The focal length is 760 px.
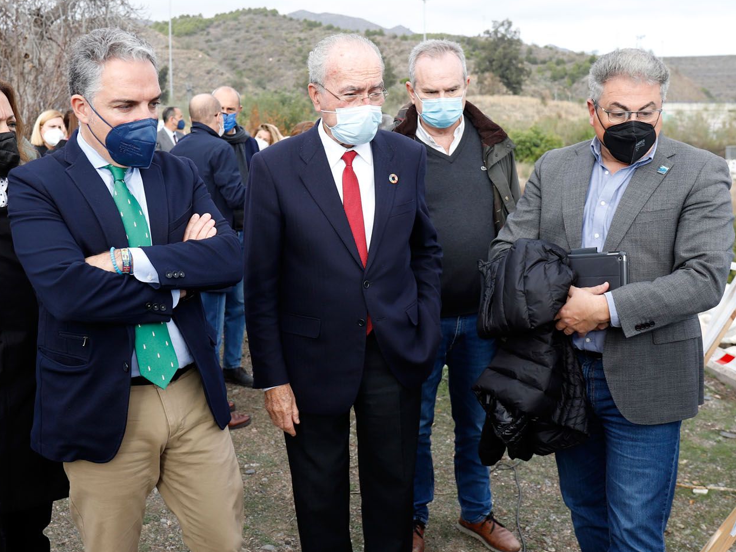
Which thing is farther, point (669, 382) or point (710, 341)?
point (710, 341)

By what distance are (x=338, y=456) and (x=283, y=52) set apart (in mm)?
58442

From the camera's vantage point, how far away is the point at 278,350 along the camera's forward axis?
104 inches

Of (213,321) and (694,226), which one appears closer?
(694,226)

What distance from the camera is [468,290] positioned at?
3.28 metres

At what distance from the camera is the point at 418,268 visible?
2.87 meters

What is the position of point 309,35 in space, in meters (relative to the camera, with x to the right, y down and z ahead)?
(-4.87, -19.86, 63.16)

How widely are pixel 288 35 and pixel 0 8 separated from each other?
54489 millimetres

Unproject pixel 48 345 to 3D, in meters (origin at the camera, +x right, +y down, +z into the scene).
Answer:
(-0.93, 0.20, 2.19)

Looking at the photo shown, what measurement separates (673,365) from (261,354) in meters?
1.37

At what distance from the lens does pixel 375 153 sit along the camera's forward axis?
2.75 metres

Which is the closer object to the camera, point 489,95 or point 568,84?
point 489,95

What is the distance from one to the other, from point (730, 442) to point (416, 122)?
3044 mm

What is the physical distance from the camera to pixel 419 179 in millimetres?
2805

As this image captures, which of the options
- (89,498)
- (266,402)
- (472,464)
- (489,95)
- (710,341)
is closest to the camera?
(89,498)

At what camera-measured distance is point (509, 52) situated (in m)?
47.6

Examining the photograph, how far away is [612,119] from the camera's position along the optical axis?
2.51 metres

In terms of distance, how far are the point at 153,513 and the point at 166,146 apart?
4.77 m

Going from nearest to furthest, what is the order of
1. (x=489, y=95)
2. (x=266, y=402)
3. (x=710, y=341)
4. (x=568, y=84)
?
(x=266, y=402) → (x=710, y=341) → (x=489, y=95) → (x=568, y=84)

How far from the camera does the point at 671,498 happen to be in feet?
8.37

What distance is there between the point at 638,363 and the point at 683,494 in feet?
6.80

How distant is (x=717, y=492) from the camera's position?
13.7 feet

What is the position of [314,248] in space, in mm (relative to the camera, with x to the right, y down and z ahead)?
(-184, -93, 2605)
